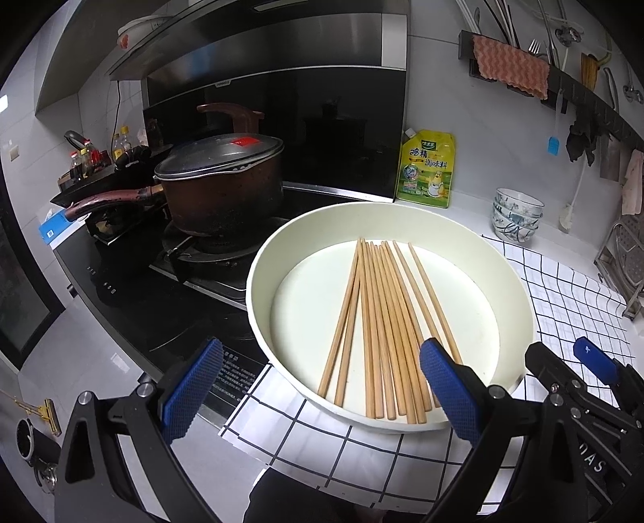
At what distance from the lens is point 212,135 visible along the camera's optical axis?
1.895 ft

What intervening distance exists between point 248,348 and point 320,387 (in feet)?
0.317

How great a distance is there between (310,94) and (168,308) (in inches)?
19.23

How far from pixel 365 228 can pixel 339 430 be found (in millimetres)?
261

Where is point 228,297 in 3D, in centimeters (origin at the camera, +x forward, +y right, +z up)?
(29.9, -11.9, -3.5)

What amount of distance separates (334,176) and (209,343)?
20.22 inches

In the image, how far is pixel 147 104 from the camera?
570mm

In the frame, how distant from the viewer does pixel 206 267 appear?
0.328 meters

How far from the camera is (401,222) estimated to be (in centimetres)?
33.5

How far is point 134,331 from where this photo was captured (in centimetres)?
25.0

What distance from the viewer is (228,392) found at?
20.5 cm

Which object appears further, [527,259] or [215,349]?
[527,259]

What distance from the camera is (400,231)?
1.120 ft

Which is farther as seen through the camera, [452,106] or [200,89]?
[200,89]

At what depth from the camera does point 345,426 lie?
0.181 meters

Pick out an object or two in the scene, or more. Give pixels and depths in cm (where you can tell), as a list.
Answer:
- white checked cloth (571, 290)
- round white basin (516, 283): 21.3 cm
- dark lidded pot (221, 188): 26.2 cm

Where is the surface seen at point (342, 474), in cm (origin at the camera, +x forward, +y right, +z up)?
(14.6, 1.7, -16.3)

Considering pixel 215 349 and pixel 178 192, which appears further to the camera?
pixel 178 192
